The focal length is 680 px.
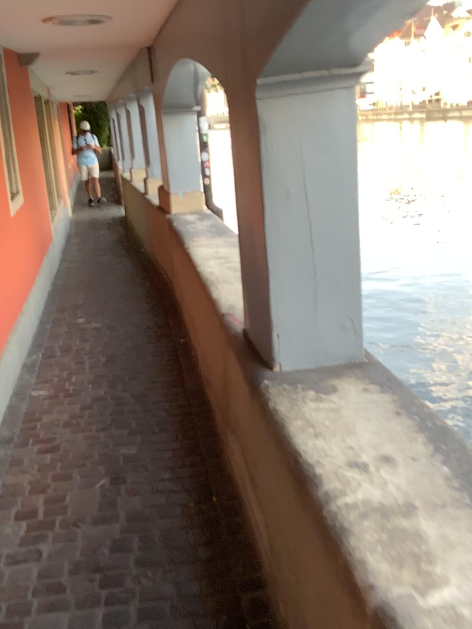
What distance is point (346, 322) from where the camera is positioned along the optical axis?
2.16 meters

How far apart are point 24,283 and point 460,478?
4.07m

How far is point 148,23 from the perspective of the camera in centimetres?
389

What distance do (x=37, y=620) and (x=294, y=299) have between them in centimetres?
124

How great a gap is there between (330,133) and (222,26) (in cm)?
51

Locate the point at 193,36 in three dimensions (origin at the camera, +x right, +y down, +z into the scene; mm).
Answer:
(-193, -1276, 3141)

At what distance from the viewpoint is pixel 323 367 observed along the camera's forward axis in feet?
7.06

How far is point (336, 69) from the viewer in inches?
72.5

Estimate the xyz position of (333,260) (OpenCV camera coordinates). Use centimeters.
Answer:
(30, -16, 209)

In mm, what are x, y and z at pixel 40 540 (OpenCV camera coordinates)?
(-700, 811, 2412)

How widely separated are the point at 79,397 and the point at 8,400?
38 cm

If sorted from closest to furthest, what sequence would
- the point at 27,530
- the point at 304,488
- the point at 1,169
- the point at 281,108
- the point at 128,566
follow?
the point at 304,488
the point at 281,108
the point at 128,566
the point at 27,530
the point at 1,169

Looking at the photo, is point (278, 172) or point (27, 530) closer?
point (278, 172)

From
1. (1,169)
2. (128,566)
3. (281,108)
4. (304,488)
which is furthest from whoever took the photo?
(1,169)

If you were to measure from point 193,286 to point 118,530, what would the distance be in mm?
1661

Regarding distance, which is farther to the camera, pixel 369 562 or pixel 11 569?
pixel 11 569

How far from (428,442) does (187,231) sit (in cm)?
338

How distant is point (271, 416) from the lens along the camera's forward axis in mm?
1856

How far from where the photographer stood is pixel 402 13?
1.41 m

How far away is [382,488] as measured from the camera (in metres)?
1.45

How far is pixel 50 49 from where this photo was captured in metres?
4.85

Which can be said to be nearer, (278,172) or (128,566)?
(278,172)

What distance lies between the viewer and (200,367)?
330cm
